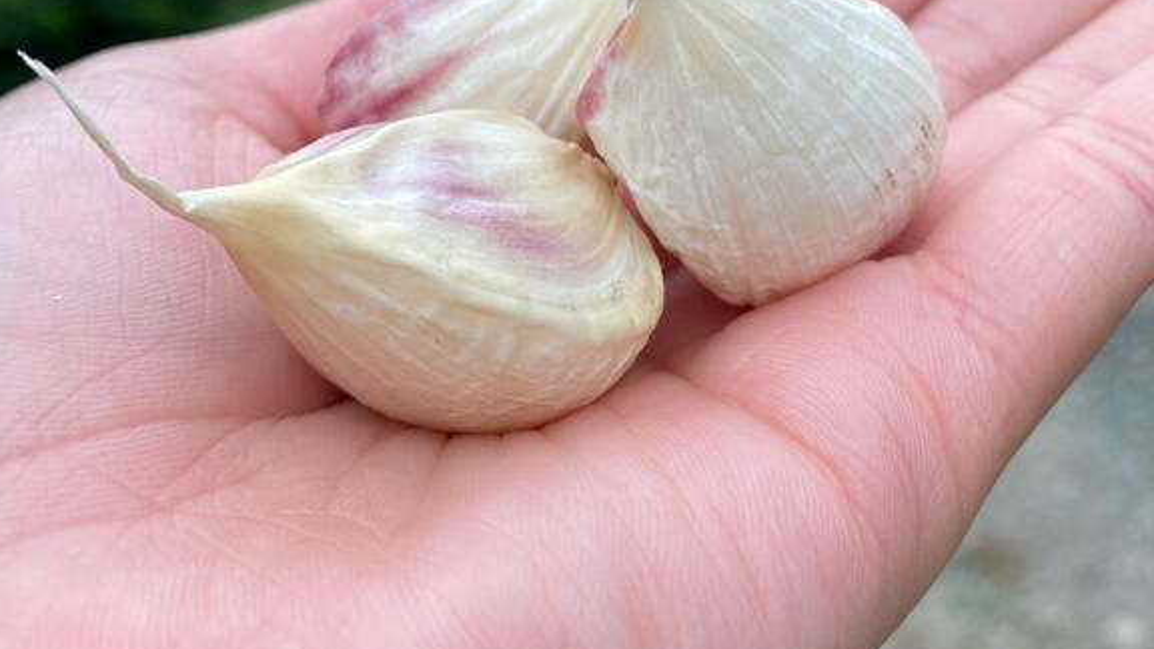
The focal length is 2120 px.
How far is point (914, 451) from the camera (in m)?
0.153
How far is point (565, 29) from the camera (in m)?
0.174
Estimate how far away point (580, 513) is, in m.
0.147
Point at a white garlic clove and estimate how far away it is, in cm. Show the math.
Position in the image: (439, 267)
Edge pixels: (25, 57), (656, 321)
Apparent size = sqrt((656 - 25)^2 + (321 - 57)^2) = 684 px
Actual size: about 5.0 cm
Distance from the camera = focal length * actual size / apparent size = 2120 * 5.0 / 684 = 15.5 cm
